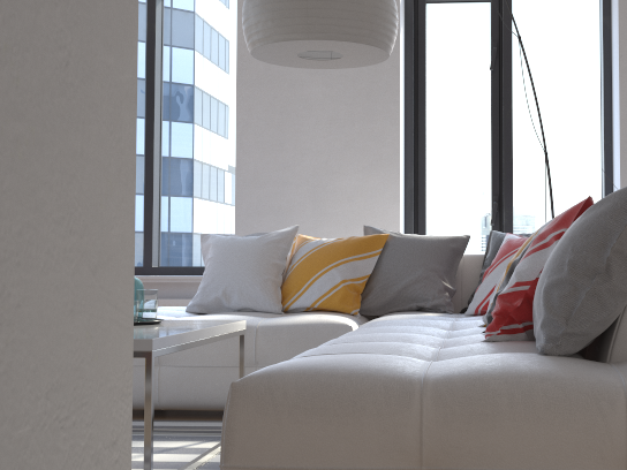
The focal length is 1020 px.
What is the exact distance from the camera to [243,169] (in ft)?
20.5

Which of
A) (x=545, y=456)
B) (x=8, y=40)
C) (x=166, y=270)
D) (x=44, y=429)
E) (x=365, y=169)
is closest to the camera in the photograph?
(x=8, y=40)

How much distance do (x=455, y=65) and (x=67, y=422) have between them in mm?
6382

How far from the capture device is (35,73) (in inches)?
11.4

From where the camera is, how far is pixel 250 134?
20.5 feet

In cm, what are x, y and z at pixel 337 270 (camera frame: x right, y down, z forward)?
(11, 17, 487)

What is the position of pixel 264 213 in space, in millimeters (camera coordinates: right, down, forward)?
(-291, -130, 6215)

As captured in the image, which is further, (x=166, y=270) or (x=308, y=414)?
(x=166, y=270)

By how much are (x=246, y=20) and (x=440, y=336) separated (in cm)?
140

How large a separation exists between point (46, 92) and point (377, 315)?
182 inches

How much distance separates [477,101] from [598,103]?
2.52ft

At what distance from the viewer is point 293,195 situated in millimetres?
6189

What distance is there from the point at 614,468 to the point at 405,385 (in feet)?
1.48

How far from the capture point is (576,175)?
6.36 meters

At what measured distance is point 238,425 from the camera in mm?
2117

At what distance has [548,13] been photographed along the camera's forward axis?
6.42 m

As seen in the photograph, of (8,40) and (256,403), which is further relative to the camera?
(256,403)

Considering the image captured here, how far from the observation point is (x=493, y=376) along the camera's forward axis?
2092mm

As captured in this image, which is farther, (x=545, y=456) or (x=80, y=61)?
(x=545, y=456)

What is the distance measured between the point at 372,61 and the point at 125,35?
12.3 feet

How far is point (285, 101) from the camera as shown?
6219mm

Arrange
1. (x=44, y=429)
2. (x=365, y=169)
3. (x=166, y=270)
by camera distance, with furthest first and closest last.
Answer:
(x=166, y=270) > (x=365, y=169) > (x=44, y=429)

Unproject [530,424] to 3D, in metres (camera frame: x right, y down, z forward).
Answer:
(0.43, 0.38, 2.02)
